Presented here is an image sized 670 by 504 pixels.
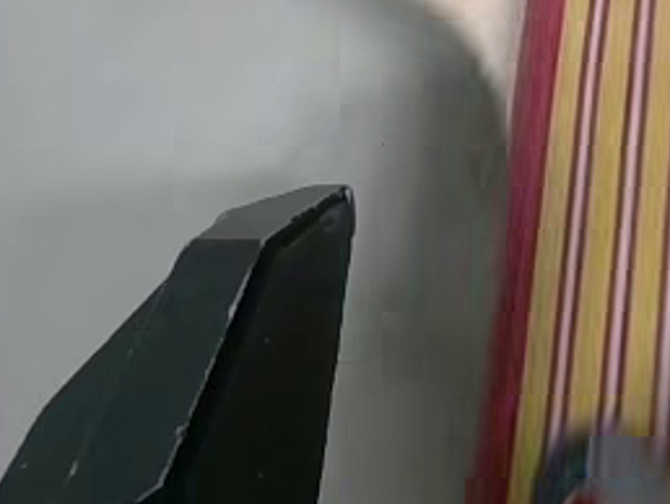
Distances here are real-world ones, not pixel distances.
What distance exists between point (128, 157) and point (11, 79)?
0.063 ft

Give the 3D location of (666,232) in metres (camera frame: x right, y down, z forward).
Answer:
(0.030, -0.002, 0.091)

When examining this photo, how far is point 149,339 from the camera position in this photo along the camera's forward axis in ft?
0.240

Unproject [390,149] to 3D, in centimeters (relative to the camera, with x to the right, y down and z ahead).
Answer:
(0.7, -1.2, 12.2)

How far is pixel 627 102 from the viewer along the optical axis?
0.094 meters

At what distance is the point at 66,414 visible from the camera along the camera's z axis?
70 millimetres

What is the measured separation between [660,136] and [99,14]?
7.5 cm

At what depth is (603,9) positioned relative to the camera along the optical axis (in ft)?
0.319

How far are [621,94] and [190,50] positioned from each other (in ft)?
0.189

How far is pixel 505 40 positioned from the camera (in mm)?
103

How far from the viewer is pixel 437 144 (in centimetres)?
12.1

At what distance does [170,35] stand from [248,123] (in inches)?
0.62

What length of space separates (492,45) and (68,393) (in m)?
0.055

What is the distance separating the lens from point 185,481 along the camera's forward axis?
66mm

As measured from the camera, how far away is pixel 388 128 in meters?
0.123

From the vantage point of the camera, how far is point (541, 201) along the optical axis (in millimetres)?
94

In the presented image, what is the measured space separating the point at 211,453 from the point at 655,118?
5.2 centimetres

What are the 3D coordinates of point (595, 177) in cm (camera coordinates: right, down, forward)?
(2.4, -0.7, 9.3)
